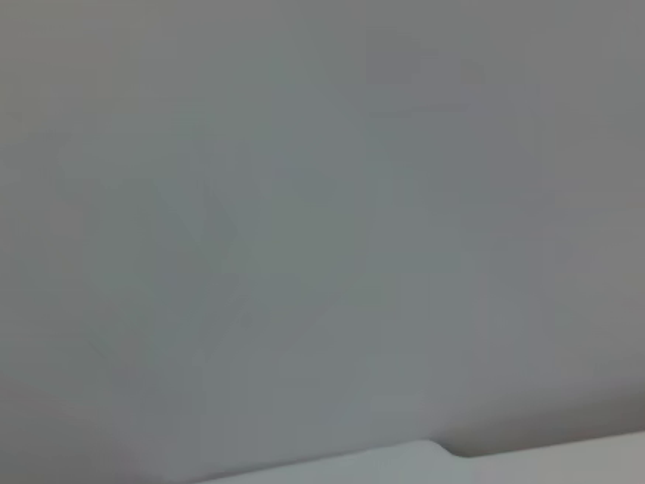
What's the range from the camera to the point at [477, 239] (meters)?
~0.482 meters
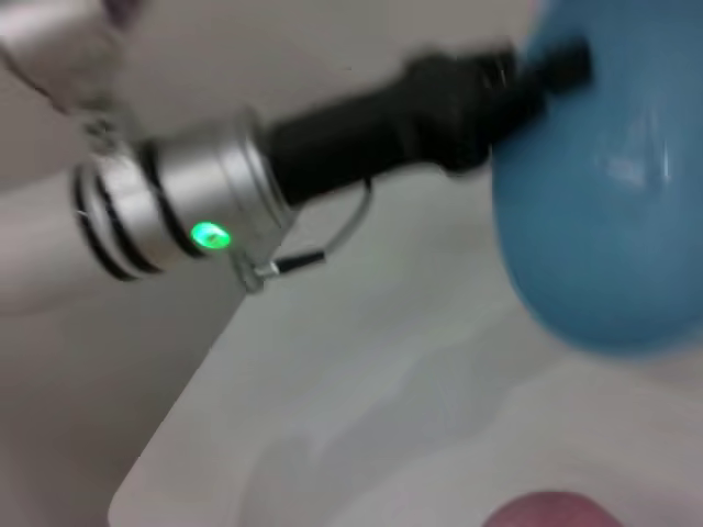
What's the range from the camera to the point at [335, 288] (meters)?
~0.637 meters
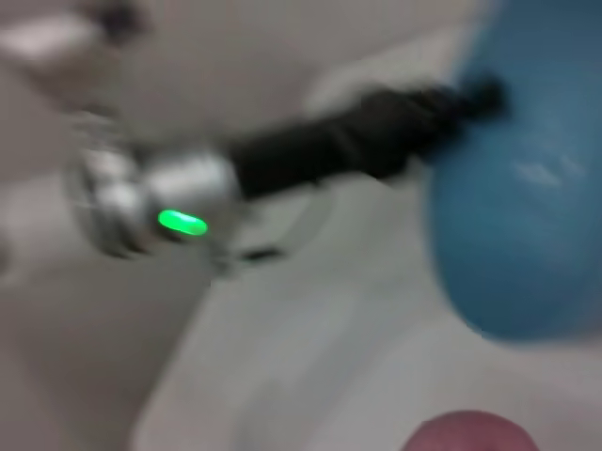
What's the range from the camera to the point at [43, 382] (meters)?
~0.928 meters
